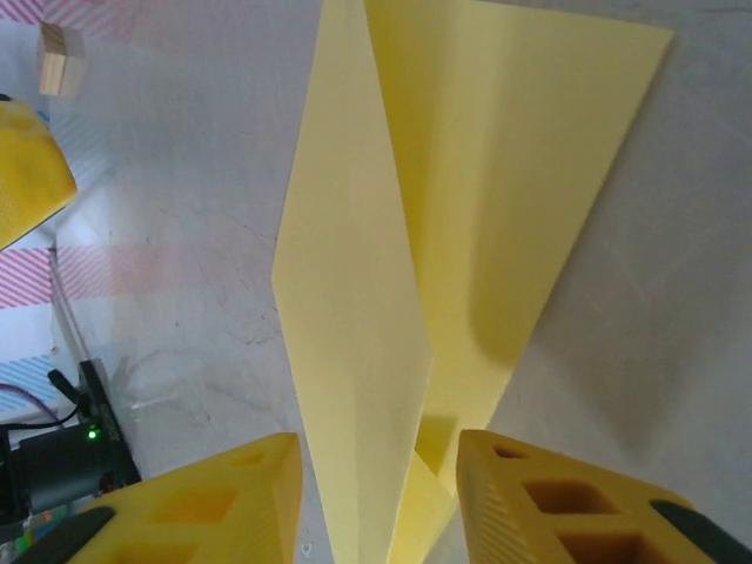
alignment offset from the gripper axis to the small tan block located at (x=59, y=56): Left 26.3 cm and up 7.4 cm.
lateral move to align with the paper plane located at (x=469, y=199): Right 2.0 cm.
tool-frame up/down offset to the paper plane located at (x=469, y=199): Up 4.5 cm.
